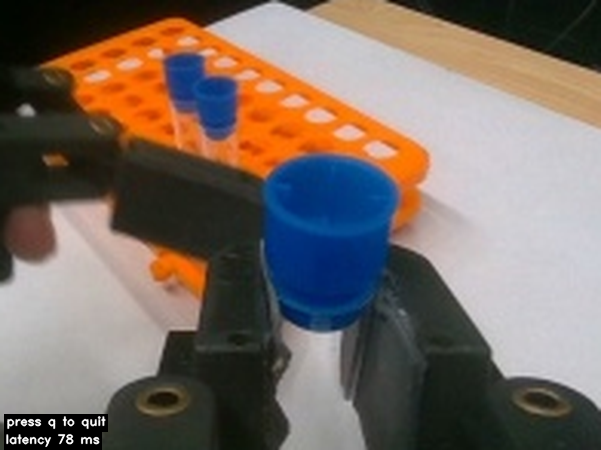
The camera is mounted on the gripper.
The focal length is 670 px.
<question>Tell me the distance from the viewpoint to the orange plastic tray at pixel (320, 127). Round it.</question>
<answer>34 centimetres</answer>
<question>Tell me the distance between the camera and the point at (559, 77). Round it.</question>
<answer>50 centimetres</answer>
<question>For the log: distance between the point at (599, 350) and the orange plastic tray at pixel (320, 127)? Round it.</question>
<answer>16 centimetres</answer>
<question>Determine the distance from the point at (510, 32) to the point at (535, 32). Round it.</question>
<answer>5 centimetres</answer>
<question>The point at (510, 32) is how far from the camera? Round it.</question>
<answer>154 centimetres</answer>
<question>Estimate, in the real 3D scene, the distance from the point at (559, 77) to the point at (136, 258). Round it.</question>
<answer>34 centimetres</answer>
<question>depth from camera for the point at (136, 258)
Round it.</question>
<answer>34 centimetres</answer>
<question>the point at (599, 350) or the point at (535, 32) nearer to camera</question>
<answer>the point at (599, 350)</answer>
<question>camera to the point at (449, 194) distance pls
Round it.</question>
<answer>37 centimetres</answer>
